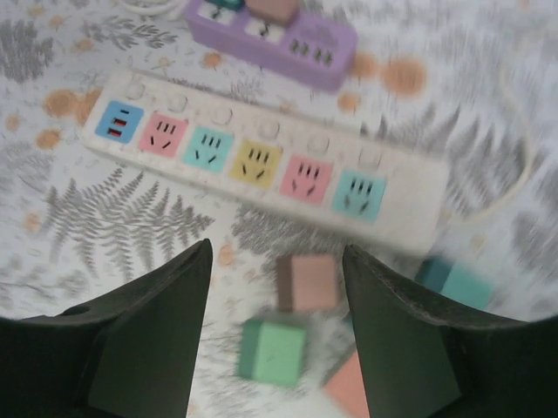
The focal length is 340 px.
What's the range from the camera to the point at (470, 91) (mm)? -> 305 mm
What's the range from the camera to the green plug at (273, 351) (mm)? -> 242 mm
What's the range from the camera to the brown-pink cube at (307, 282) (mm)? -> 251 mm
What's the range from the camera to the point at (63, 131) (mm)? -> 329 mm
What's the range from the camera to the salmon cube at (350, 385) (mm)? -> 232 mm
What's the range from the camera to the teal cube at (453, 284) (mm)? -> 242 mm
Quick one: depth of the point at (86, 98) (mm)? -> 335 mm
